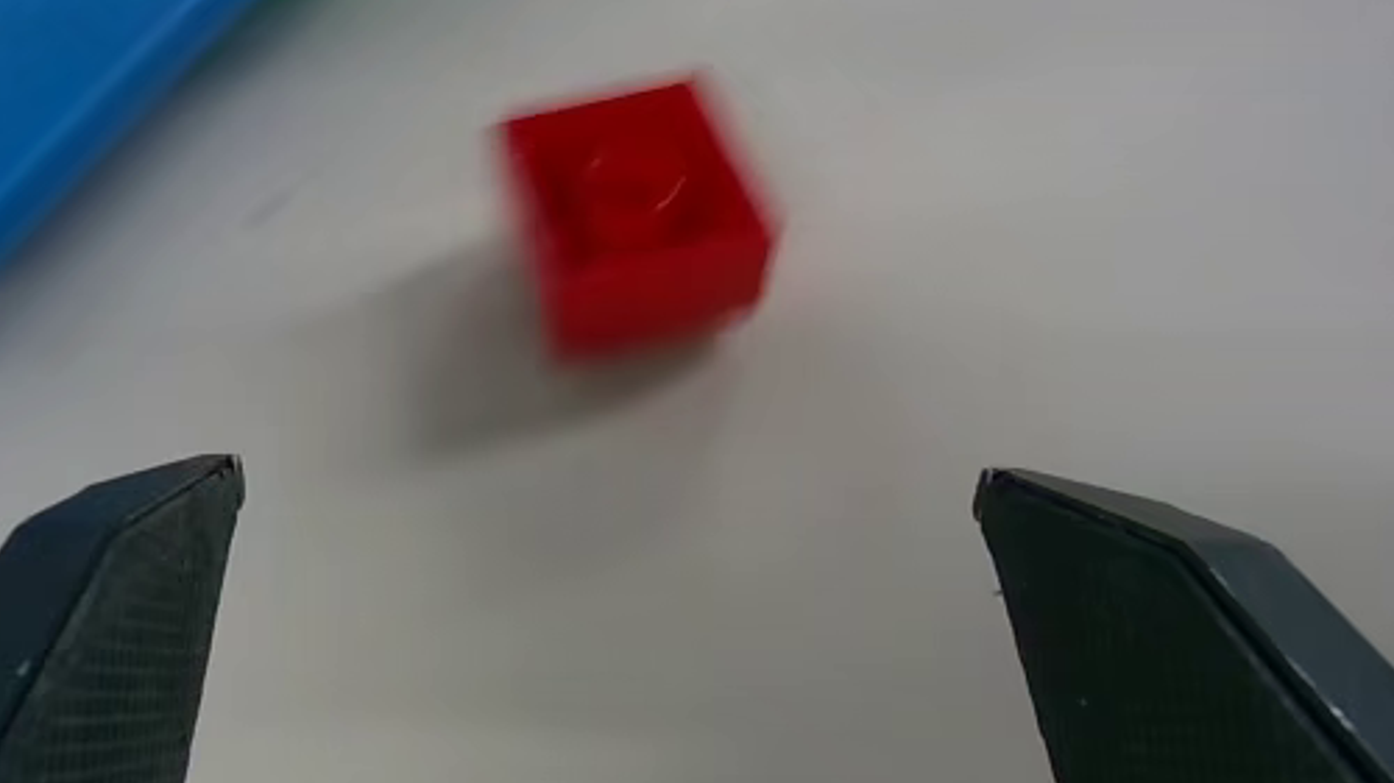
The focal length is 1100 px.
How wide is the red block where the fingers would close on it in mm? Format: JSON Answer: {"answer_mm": 34}
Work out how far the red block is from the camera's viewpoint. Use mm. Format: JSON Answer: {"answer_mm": 154}
